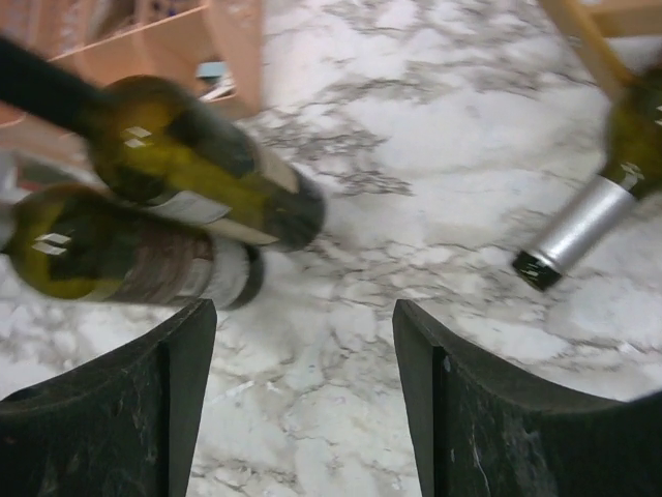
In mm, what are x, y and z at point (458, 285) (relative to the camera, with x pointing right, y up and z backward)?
(100, -29, -353)

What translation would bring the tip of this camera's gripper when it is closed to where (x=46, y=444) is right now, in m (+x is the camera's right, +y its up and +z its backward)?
(-0.028, -0.005, 0.093)

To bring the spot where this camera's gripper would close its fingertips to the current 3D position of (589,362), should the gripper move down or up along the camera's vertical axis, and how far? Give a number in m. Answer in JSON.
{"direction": "down", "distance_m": 0.059}

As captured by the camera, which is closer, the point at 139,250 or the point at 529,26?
the point at 139,250

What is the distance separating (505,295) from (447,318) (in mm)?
46

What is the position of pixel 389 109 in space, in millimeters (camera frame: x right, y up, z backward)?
(52, 124, -401)

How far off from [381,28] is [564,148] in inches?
7.83

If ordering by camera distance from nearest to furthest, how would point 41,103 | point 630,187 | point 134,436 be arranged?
point 134,436 < point 41,103 < point 630,187

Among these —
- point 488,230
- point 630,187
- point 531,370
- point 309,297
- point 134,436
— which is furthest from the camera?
point 309,297

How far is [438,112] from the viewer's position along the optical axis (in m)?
0.383

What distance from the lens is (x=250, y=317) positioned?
16.58 inches

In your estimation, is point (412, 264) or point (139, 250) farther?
point (412, 264)

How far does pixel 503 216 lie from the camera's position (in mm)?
349

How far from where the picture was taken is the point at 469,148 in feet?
1.207

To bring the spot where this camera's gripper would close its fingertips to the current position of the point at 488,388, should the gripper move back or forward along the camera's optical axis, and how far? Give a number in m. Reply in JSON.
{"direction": "back", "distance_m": 0.074}

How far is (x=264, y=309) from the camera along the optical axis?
41.7 centimetres

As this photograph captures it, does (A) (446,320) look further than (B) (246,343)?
No

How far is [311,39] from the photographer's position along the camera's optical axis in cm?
44.7

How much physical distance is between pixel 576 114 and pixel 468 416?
0.337 metres

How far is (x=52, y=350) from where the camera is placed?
0.519 m

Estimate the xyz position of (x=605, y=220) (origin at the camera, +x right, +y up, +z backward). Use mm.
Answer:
(148, 15, -243)

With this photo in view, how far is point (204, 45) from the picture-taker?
0.438 metres

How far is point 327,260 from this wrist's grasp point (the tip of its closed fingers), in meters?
0.252

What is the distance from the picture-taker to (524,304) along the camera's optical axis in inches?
13.10

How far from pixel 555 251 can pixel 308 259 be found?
21.6cm

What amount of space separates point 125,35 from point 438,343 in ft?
1.467

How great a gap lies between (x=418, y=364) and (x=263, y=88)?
409 millimetres
